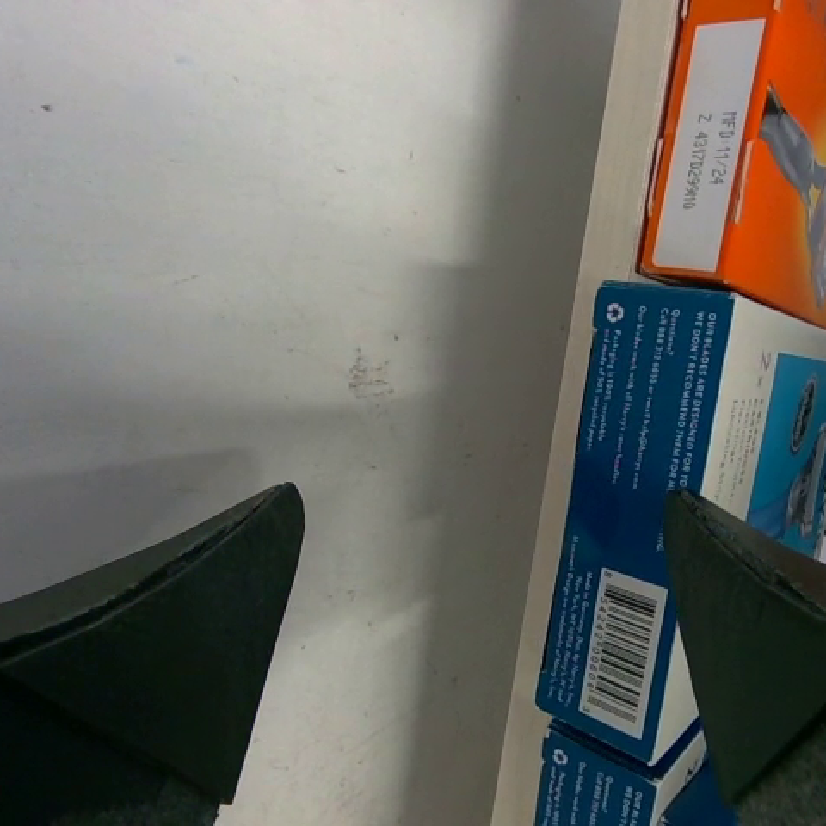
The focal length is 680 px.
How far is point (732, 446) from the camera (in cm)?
17.2
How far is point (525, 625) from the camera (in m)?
0.20
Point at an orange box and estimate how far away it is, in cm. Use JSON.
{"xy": [776, 121], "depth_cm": 17.2}
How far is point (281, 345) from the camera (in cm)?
17.1
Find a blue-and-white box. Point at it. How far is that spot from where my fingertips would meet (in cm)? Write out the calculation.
Where the fingertips would meet: at (484, 498), depth ≈ 14.9 cm
Blue-and-white box: at (592, 783), depth ≈ 18.1 cm
Ahead = object depth - fingertip depth = 18.1 - 14.9 = 3.2 cm
Right of the fingertips ≈ 2.8 cm
Down from the fingertips ≈ 8.1 cm
Total distance = √(ahead² + right² + down²) = √(3.2² + 2.8² + 8.1²) = 9.1 cm
